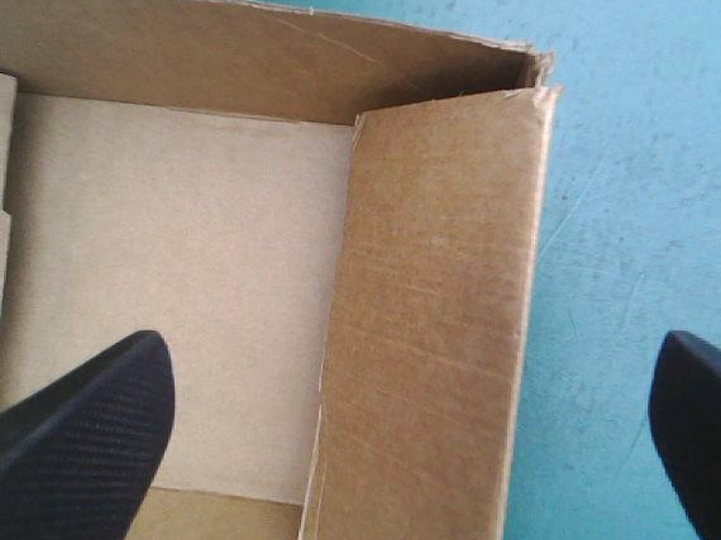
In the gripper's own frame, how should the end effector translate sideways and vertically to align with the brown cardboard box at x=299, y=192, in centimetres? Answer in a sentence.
The alignment correction needed for the brown cardboard box at x=299, y=192 in gripper coordinates is 5.0 centimetres to the left and 2.2 centimetres down.

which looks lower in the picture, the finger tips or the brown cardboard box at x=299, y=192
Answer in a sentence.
In the picture, the finger tips appear lower than the brown cardboard box at x=299, y=192.

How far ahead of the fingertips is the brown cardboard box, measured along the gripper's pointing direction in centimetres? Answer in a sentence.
The gripper's remaining advance to be level with the brown cardboard box is 17.1 centimetres.

